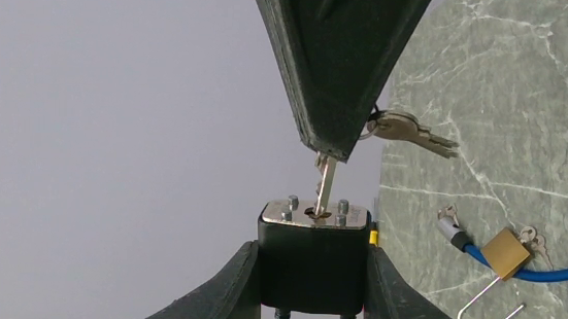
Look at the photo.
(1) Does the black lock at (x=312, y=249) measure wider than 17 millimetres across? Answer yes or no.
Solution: yes
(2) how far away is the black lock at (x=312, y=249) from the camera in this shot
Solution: 130 millimetres
